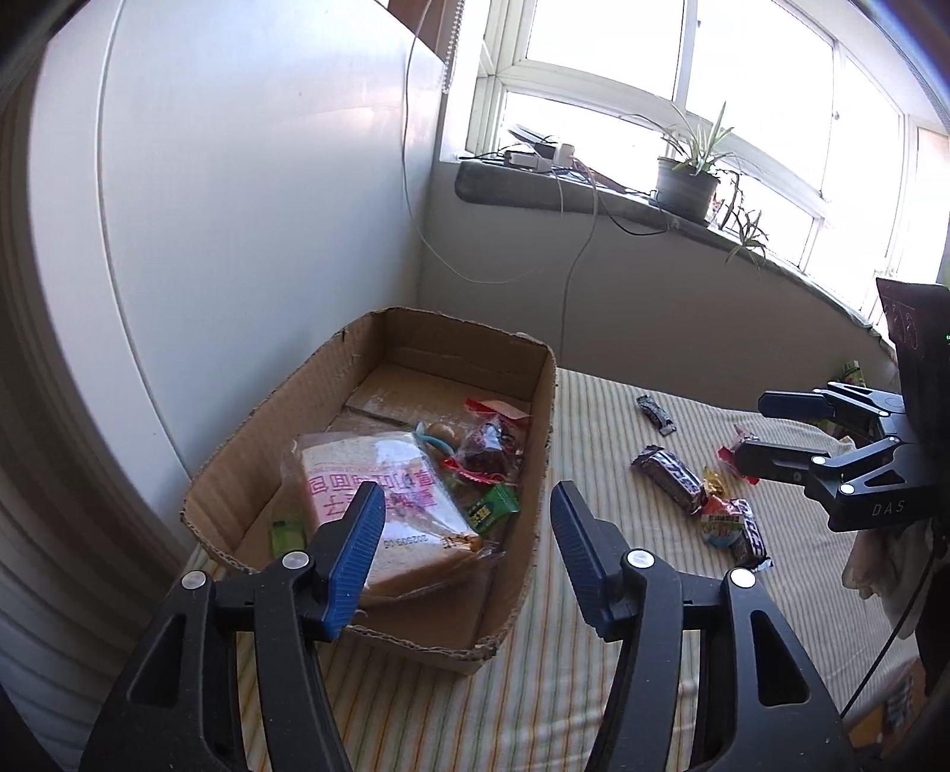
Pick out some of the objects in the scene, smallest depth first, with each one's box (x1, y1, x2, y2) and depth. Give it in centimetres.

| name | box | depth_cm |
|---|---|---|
| white plastic bread package | [292, 431, 493, 606] | 16.8 |
| green snack package | [270, 516, 306, 559] | 19.0 |
| colorful candy wrapper | [730, 499, 772, 571] | 20.8 |
| green snack package | [467, 483, 520, 536] | 21.3 |
| colorful candy wrapper | [700, 495, 744, 549] | 23.1 |
| red candy package | [442, 399, 530, 485] | 23.4 |
| colorful candy wrapper | [702, 466, 727, 499] | 26.8 |
| colorful candy wrapper | [632, 445, 707, 514] | 27.5 |
| colorful candy wrapper | [636, 395, 677, 436] | 34.6 |
| cardboard box | [182, 308, 555, 673] | 35.1 |
| green potted plant | [650, 102, 733, 224] | 54.7 |
| black plant pot | [655, 157, 719, 224] | 56.0 |
| white power adapter | [552, 143, 575, 168] | 59.1 |

